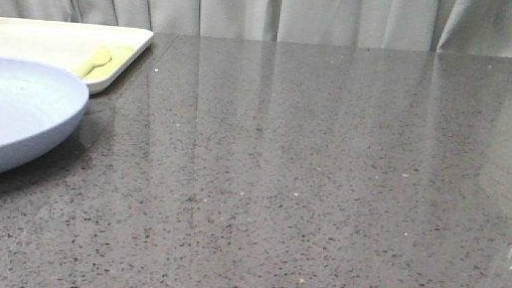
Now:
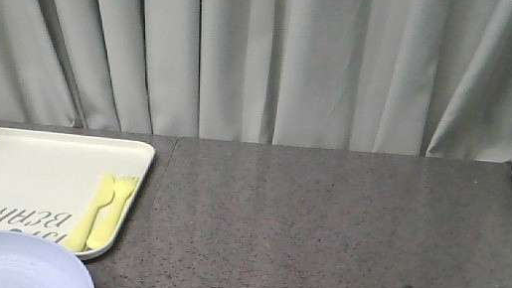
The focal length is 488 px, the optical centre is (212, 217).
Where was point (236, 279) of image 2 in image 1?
[241, 113]
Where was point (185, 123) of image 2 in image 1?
[186, 18]
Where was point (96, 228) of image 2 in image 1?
[92, 74]
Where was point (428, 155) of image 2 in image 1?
[440, 51]
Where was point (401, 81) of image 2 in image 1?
out of view
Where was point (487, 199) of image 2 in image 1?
[503, 77]
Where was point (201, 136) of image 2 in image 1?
[202, 34]
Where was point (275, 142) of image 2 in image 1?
[280, 39]
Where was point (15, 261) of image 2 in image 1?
[3, 88]
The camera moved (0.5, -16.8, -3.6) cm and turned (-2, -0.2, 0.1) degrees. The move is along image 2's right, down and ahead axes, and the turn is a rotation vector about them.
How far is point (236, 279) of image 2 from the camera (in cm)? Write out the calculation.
In image 1: (241, 113)
Lens distortion: small
With the camera's turn undone = (241, 113) rotated by (2, 0.2, -0.1) degrees = (243, 95)
Disparity in y = 95 - 279 = -184 px
Pixels from centre = 95 - 217 = -122 px
Depth = (focal length · move down - pixels from centre · move ahead) / disparity = (488 · (-16.8) - (-122) · (-3.6)) / (-184) = (-8198.4 - 439.2) / (-184) = -8637.6 / (-184) = 46.9 cm
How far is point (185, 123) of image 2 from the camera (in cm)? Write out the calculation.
In image 1: (186, 18)
Lens distortion: small
With the camera's turn undone = (186, 18) rotated by (2, 0.2, -0.1) degrees = (187, -2)
Disparity in y = -2 - 123 = -125 px
Pixels from centre = -2 - 217 = -219 px
Depth = (focal length · move down - pixels from centre · move ahead) / disparity = (488 · (-16.8) - (-219) · (-3.6)) / (-125) = (-8198.4 - 788.4) / (-125) = -8986.8 / (-125) = 71.9 cm
